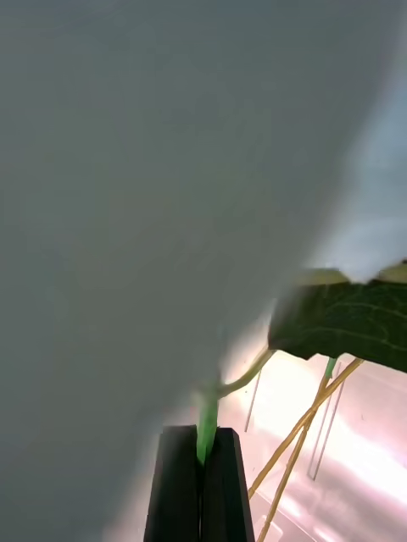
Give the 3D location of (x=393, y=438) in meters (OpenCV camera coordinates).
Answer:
(0.098, 0.085, 0.168)

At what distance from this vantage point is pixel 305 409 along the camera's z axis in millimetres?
200

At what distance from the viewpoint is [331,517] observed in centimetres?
18.7

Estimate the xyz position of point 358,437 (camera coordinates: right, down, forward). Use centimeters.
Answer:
(8.5, 9.1, 17.9)

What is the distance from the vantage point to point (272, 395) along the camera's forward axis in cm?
21.6

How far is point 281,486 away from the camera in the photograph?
20.8 centimetres

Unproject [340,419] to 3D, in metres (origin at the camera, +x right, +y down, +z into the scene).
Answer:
(0.078, 0.084, 0.186)

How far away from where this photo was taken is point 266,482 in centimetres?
21.5

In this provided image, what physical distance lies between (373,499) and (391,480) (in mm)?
15

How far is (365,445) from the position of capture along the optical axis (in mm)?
176

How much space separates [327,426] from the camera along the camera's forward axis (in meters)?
0.191

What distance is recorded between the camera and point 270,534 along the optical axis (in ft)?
0.636

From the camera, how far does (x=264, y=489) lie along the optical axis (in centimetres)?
21.5
